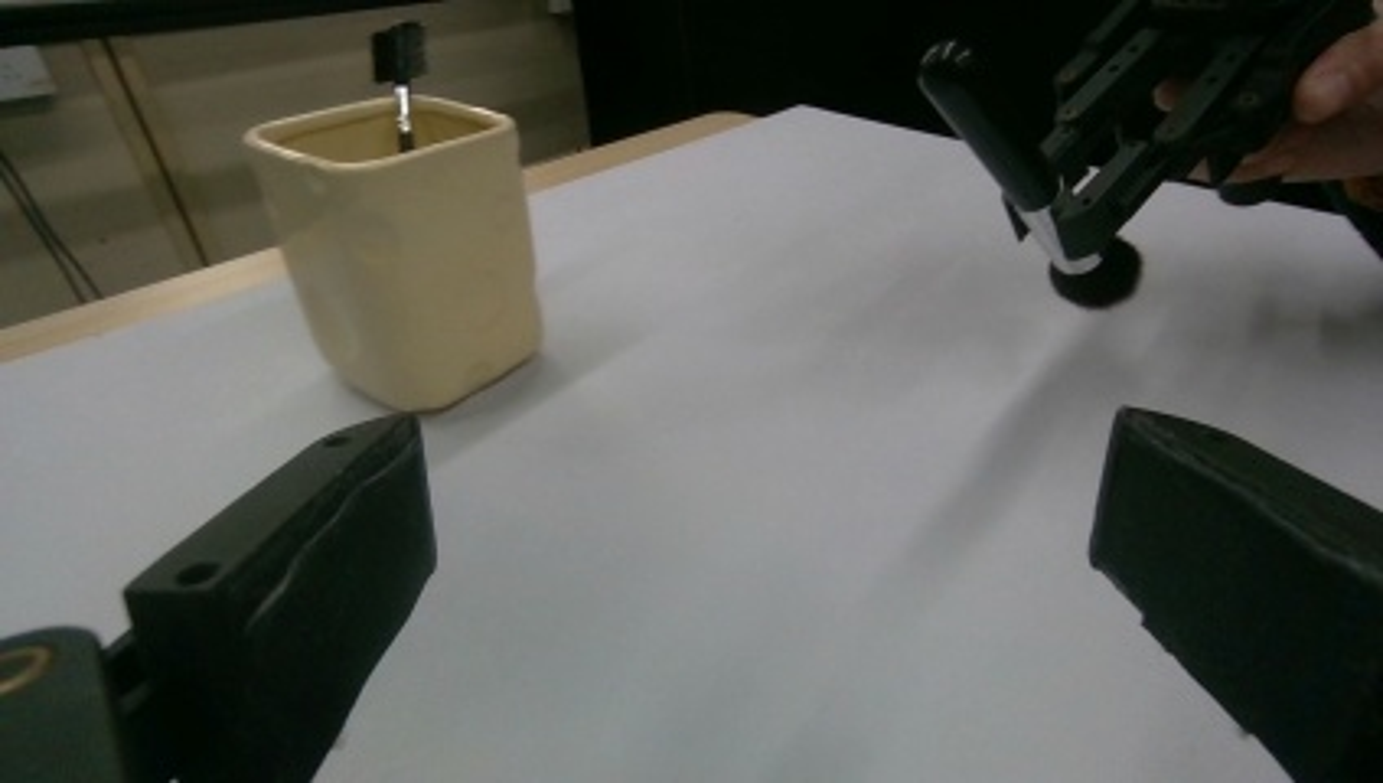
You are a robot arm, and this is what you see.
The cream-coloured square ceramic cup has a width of 0.10 m.
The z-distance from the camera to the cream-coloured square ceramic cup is 0.25 m.
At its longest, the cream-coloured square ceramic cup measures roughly 0.13 m.
